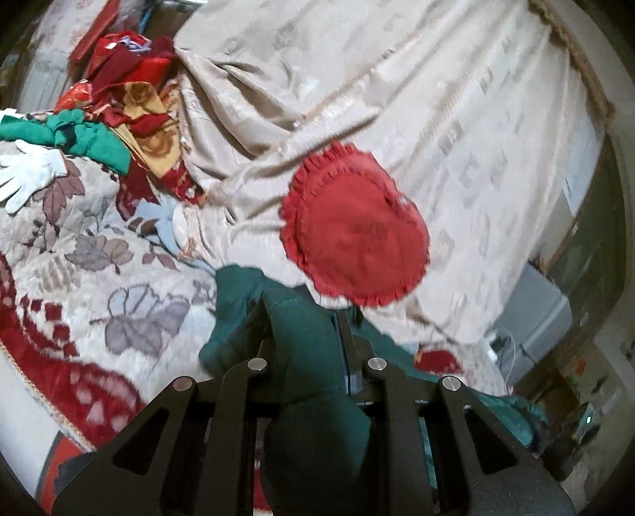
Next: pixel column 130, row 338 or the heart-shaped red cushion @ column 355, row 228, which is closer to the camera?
Pixel column 130, row 338

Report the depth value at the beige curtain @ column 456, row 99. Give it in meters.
0.61 m

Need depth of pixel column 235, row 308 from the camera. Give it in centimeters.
31 cm

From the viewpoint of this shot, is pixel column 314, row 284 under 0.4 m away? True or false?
False

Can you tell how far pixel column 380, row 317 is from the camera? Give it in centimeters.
68 cm

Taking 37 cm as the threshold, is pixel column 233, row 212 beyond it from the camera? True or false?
True

